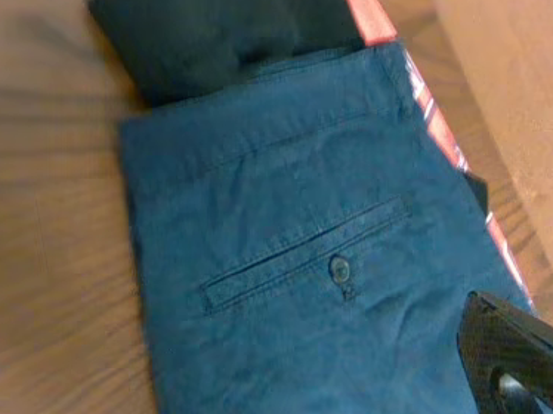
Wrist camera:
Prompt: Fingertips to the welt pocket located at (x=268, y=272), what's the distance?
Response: 14 cm.

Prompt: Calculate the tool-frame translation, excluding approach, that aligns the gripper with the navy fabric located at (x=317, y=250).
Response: Right by 5 cm, down by 7 cm.

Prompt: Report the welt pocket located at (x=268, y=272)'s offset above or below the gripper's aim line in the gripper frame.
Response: Down by 8 cm.

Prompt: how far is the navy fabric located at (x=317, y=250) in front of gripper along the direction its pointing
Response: 13 cm.

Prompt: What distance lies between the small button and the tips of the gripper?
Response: 17 cm.

